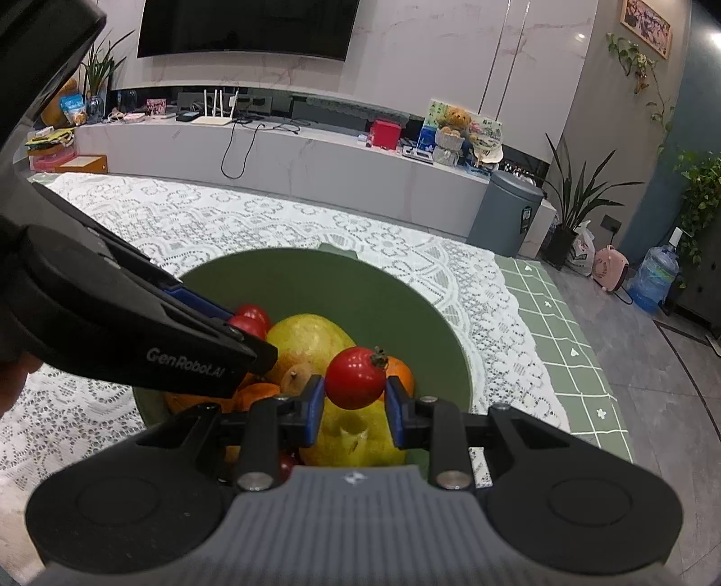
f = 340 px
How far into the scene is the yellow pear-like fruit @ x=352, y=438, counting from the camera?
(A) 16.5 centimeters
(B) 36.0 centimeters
A
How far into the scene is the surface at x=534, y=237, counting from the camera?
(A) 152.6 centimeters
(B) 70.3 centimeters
A
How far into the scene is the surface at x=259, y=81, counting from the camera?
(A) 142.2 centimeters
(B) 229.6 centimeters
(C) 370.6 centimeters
A
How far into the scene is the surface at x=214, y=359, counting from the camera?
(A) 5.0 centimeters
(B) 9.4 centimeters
B
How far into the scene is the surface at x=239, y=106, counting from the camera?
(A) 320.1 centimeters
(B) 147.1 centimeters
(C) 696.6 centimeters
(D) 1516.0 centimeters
B
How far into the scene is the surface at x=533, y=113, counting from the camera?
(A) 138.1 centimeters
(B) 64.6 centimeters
A
